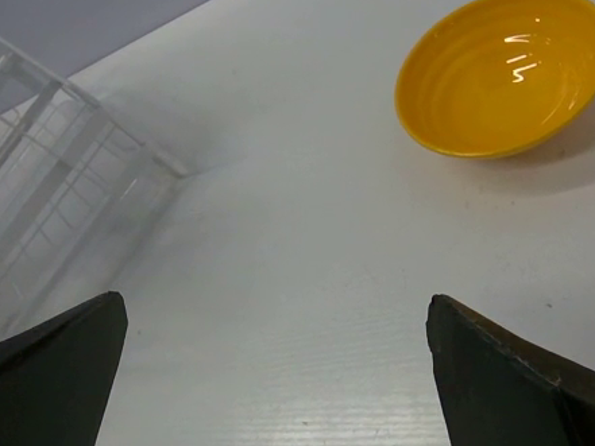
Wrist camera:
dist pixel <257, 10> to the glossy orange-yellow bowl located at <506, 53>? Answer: 316 millimeters
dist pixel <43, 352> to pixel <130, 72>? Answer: 633 millimeters
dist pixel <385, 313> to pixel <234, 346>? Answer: 121 millimeters
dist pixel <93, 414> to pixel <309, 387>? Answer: 241 millimeters
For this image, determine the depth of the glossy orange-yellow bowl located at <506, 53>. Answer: 362 millimeters
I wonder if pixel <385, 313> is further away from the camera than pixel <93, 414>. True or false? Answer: True
